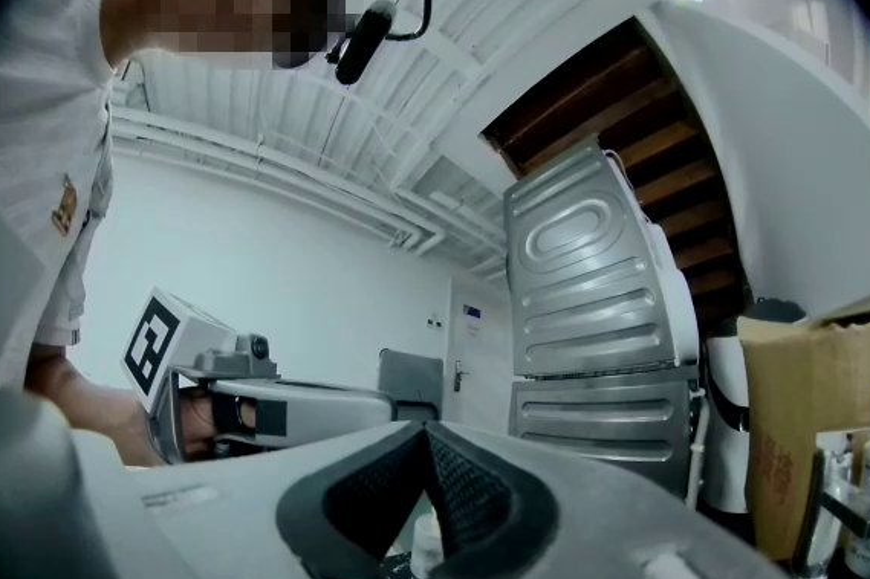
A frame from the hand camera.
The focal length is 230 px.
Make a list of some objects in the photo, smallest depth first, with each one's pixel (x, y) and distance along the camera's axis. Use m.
- silver metal appliance: [606, 338]; 0.512 m
- gray chair: [415, 384]; 1.937 m
- white door: [479, 379]; 2.600 m

